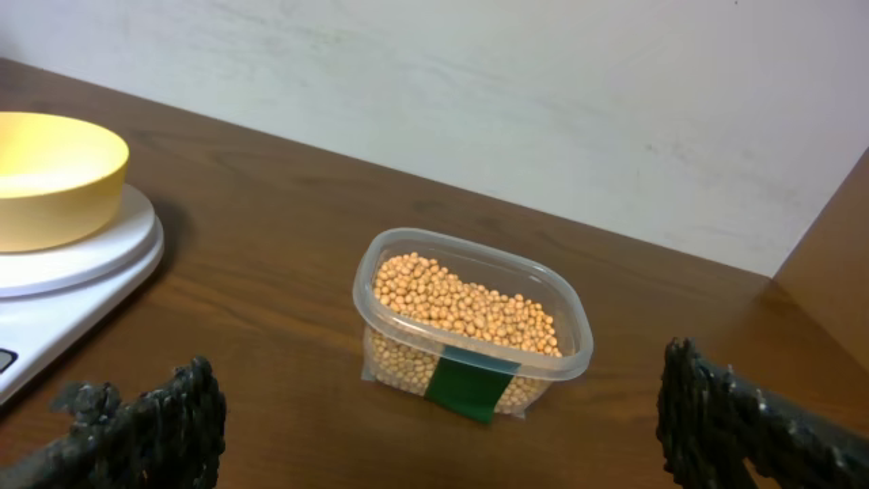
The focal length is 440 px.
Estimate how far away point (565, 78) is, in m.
0.553
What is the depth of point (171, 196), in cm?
42.3
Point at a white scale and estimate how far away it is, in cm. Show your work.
Pixel: (68, 283)
Endpoints: (31, 253), (93, 324)
Size in pixels = sqrt((93 - 31)**2 + (324 - 253)**2) = 94 px
True size ~ 5.6 cm
Distance from the camera = focal length * true size / size in pixels = 440 * 5.6 / 94 = 26.2 cm
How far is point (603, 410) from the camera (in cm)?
33.2
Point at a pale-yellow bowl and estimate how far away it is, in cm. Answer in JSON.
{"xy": [64, 155], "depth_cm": 31.6}
